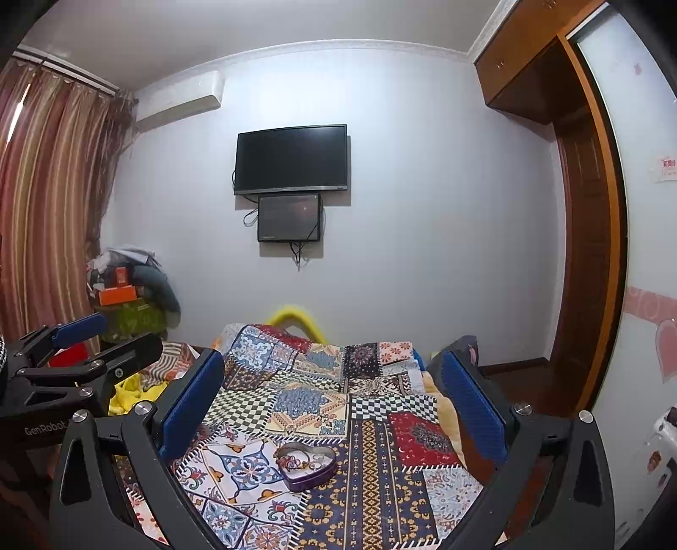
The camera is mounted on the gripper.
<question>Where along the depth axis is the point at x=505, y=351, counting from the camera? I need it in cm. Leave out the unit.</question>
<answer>164.9</answer>
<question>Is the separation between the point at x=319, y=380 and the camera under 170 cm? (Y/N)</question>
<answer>Y</answer>
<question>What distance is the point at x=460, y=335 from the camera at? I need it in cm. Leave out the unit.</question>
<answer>165.2</answer>
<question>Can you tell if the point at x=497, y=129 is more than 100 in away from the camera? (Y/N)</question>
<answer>N</answer>
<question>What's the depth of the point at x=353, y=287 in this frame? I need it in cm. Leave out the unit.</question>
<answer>165.6</answer>
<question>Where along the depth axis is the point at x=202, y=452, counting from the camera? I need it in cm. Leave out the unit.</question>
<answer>34.1</answer>
